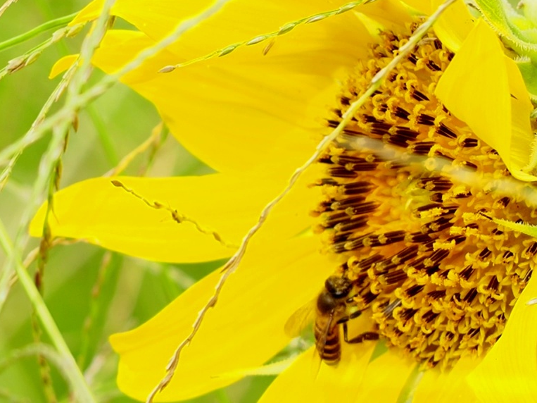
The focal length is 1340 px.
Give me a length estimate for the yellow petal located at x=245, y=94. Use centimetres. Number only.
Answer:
4.2
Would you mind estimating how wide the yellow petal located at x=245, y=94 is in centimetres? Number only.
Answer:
1.8
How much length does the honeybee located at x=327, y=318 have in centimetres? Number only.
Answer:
1.2
